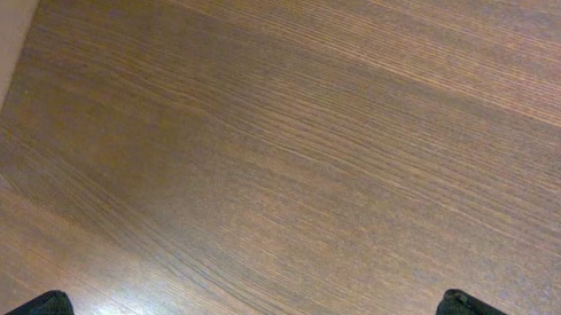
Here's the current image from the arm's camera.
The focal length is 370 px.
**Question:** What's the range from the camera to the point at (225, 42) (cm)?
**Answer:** ~40.5cm

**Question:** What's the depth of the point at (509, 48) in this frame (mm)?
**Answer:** ~349mm

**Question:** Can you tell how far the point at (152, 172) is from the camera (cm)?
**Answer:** ~41.0cm

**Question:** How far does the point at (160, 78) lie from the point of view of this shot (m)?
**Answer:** ~0.418m

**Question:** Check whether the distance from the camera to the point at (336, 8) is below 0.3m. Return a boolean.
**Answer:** false

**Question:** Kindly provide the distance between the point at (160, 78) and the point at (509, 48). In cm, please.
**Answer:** ~34.9cm

